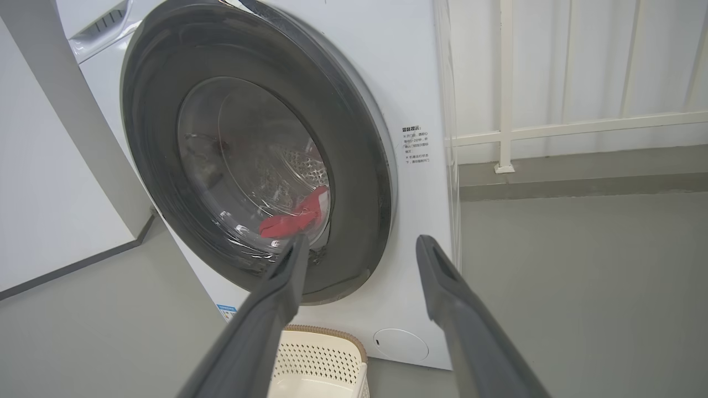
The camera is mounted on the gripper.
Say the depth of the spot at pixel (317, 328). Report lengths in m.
About 0.504 m.
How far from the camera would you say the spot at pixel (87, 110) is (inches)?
About 49.7 in.
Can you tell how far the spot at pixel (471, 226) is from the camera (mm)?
About 872 mm.
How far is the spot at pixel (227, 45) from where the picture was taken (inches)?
About 11.6 in.
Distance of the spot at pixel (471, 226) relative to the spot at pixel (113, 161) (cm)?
About 174.8 cm.
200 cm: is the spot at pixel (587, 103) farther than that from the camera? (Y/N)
N.
